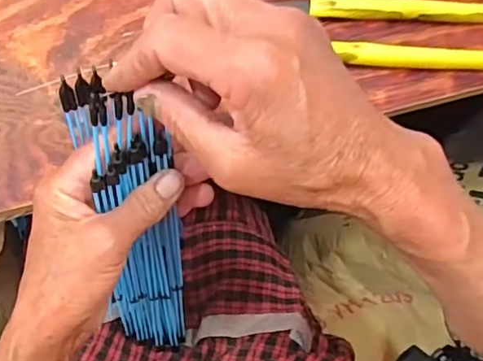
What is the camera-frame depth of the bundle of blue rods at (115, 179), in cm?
42.0
